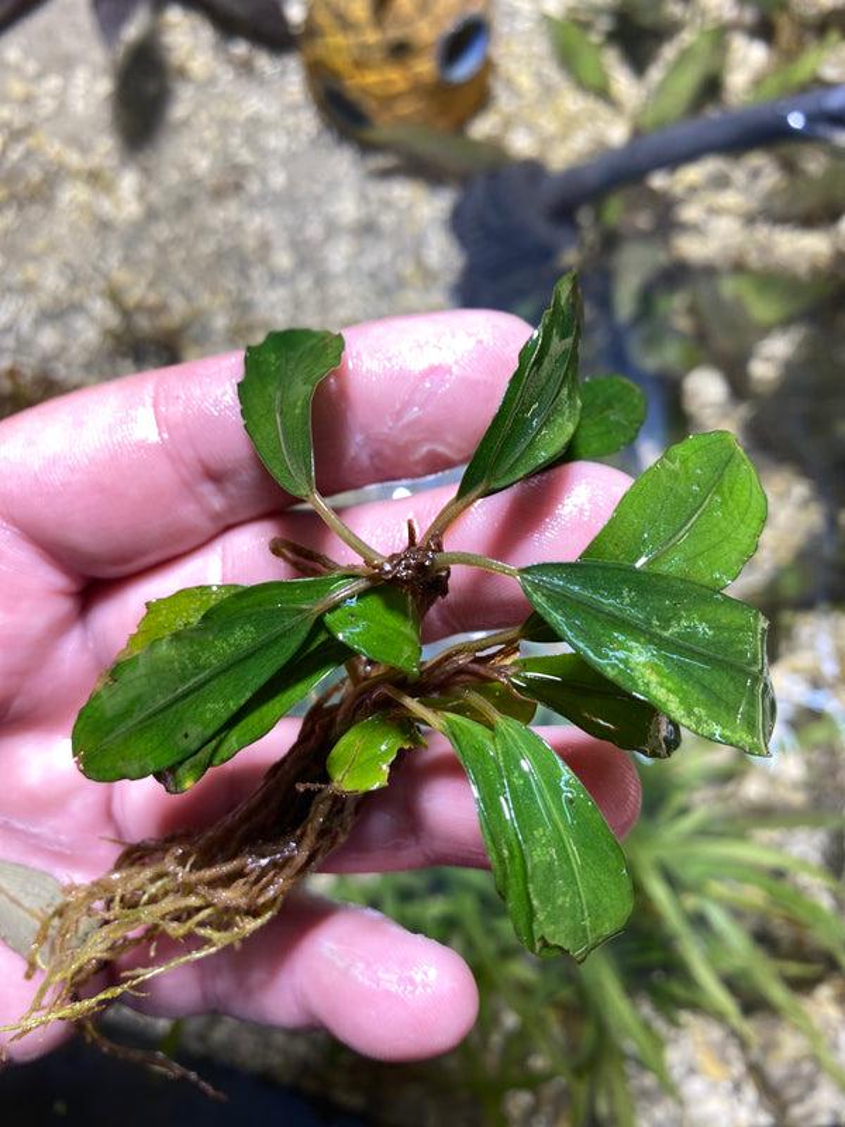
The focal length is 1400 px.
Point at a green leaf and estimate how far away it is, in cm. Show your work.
Position in the image: (193, 681)
Edges: (80, 765), (348, 576)
Size in the image = sqrt((348 - 80)^2 + (765 - 576)^2) = 328 px
Actual size: about 4.1 cm
Depth = focal length * actual size / size in the image = 1400 * 4.1 / 328 = 17.5 cm
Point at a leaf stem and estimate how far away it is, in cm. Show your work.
Position in the image: (342, 528)
Edges: (309, 493), (376, 562)
Size in the image = sqrt((376 - 309)^2 + (562 - 493)^2) = 96 px
Actual size: about 1.3 cm
Depth = focal length * actual size / size in the image = 1400 * 1.3 / 96 = 19.0 cm
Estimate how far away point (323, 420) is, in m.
0.209
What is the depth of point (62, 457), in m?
0.209
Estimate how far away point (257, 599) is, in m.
0.179
